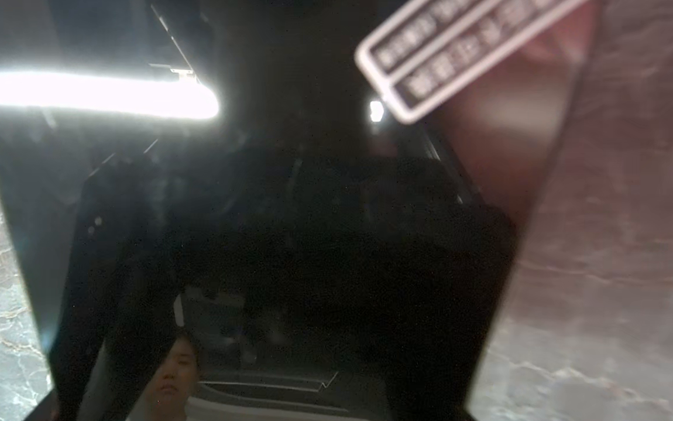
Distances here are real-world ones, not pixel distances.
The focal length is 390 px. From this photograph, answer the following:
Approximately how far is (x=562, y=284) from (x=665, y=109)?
0.053 m

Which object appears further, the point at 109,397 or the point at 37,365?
the point at 37,365

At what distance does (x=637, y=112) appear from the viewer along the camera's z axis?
0.131 meters

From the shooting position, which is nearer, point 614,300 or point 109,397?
point 109,397

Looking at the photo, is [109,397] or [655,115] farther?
[655,115]

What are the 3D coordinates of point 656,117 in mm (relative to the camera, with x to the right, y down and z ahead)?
(85, -25, 132)

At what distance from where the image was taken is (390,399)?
0.079m

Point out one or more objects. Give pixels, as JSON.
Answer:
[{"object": "phone", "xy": [233, 184]}]

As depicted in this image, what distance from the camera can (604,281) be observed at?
145 mm

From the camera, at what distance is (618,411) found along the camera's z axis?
15.7 cm

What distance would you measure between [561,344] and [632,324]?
0.065ft

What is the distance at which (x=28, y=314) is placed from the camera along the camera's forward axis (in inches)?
5.57

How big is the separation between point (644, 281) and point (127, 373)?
0.147 metres

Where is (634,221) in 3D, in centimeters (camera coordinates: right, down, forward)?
(8.3, 0.1, 14.0)

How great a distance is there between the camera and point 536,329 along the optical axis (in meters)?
0.149

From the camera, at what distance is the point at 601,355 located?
0.151m

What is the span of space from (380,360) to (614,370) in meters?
0.112

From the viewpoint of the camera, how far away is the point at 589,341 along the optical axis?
150 millimetres
